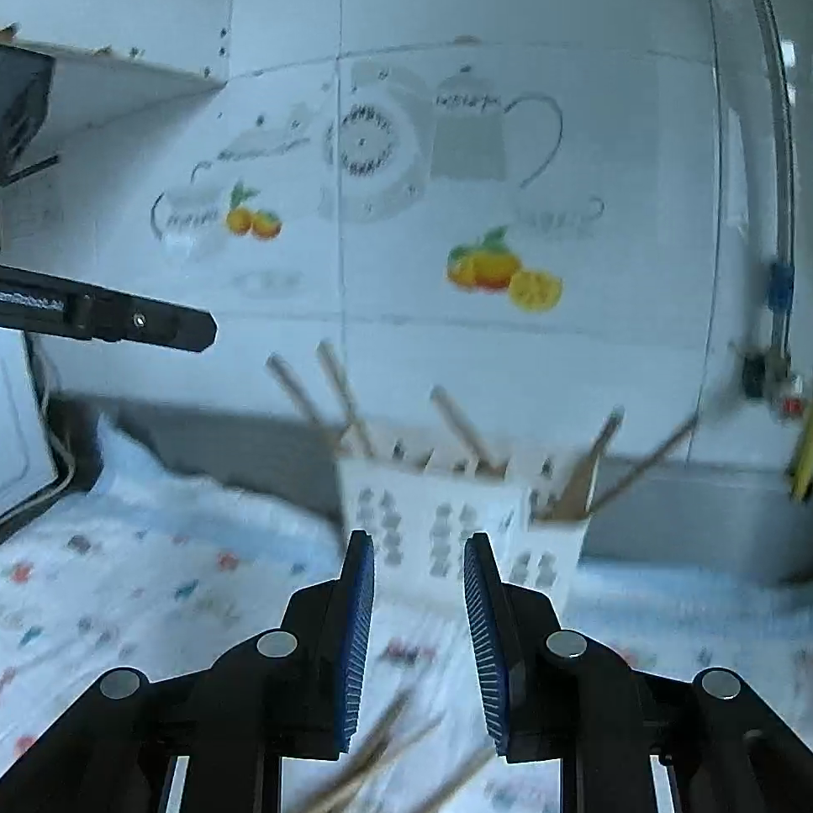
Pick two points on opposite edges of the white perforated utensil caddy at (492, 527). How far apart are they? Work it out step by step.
Real size ~ 18.5 cm
Edges: (343, 505), (582, 541)
Size in pixels = sqrt((582 - 343)**2 + (541 - 505)**2) = 242 px
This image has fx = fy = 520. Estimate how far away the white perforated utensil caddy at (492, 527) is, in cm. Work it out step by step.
Distance = focal length * real size / size in pixels = 520 * 18.5 / 242 = 39.8 cm
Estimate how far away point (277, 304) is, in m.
0.491
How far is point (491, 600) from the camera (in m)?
0.095
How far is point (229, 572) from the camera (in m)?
0.464
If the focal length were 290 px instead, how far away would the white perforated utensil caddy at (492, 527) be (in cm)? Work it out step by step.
Distance = focal length * real size / size in pixels = 290 * 18.5 / 242 = 22.2 cm
